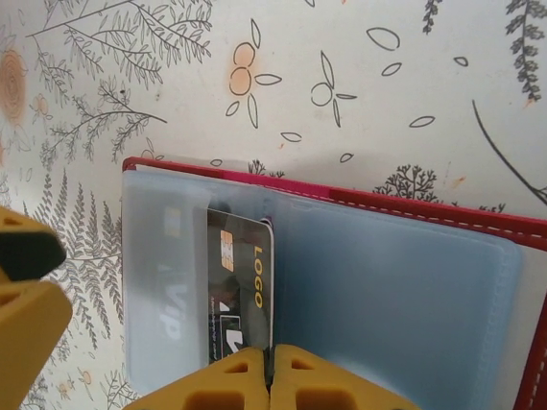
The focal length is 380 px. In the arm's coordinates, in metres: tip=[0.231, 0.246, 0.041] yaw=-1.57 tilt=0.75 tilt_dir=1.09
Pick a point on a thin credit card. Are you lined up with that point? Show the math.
Thin credit card: at (240, 242)
Where the gripper would land if lowered vertically: (318, 338)
Gap right in the picture ≈ -0.013 m
Gap up in the picture ≈ 0.030 m
Picture right, in the arm's axes = (cos(yaw), sin(yaw)) = (cos(-1.57), sin(-1.57)) = (0.001, -1.000)
Picture up, in the arm's axes = (-sin(yaw), cos(yaw)) = (1.000, 0.001)
Move = gap right × picture right + gap up × picture up = -0.013 × (0.001, -1.000) + 0.030 × (1.000, 0.001) = (0.030, 0.013) m
Goal = tip + move = (0.231, 0.246) + (0.030, 0.013) = (0.261, 0.259) m
Length of the move = √(0.030² + 0.013²) = 0.033 m
Lined up (within 0.02 m)? 0.033 ≥ 0.02, so no
